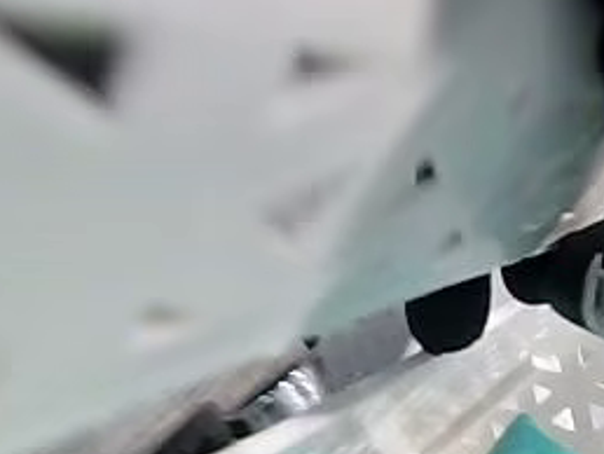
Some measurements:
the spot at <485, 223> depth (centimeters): 7.9
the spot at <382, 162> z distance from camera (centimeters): 6.0
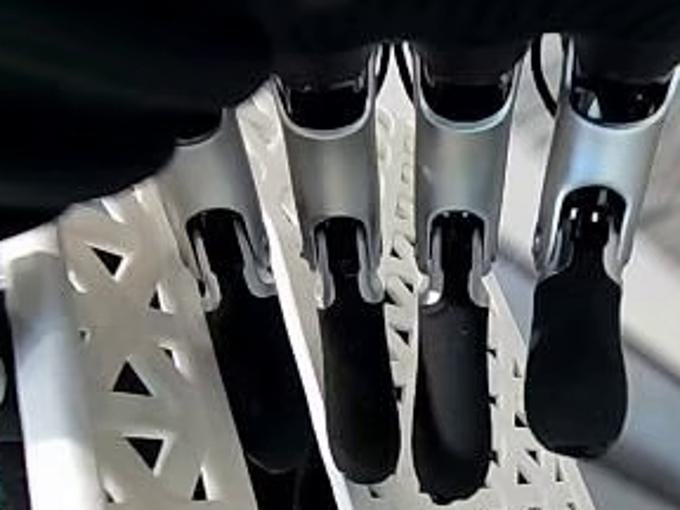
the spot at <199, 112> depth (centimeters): 6.9
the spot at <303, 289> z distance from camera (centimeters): 15.7
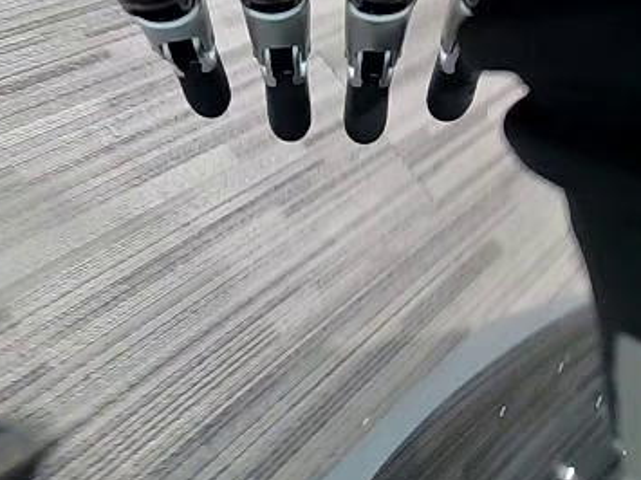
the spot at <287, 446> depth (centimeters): 58.2
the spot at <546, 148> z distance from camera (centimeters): 6.6
